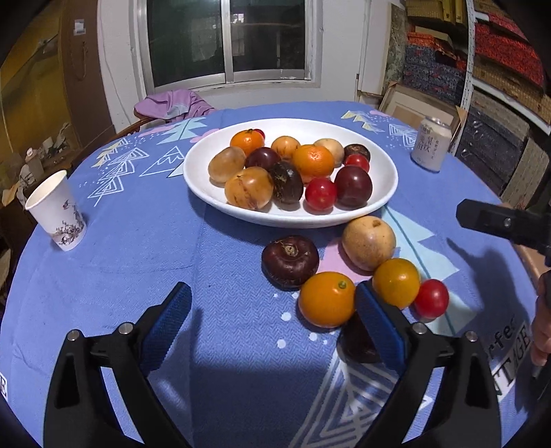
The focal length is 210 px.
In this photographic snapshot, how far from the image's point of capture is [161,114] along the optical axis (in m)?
0.84

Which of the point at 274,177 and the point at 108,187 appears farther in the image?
the point at 108,187

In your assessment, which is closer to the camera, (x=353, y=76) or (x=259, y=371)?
(x=259, y=371)

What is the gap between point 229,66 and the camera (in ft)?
3.44

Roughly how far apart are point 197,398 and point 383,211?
0.24m

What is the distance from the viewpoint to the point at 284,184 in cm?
18.2

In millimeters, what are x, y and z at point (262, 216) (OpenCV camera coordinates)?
(-7, -8, 154)

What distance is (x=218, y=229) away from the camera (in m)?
0.20

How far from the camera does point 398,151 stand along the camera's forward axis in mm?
337

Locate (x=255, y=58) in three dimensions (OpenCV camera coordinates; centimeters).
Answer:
(-11.4, -110.5, 106.4)

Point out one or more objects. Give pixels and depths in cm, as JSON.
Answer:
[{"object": "blue tablecloth", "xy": [138, 262], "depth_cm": 17.0}]

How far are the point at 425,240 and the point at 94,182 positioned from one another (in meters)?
0.52

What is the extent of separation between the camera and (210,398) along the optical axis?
9.6 centimetres

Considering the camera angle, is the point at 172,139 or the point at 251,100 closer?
the point at 172,139

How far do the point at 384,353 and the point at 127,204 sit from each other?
0.993 feet

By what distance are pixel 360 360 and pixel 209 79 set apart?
59.82 inches

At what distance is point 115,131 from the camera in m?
1.00

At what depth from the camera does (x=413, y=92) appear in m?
0.93
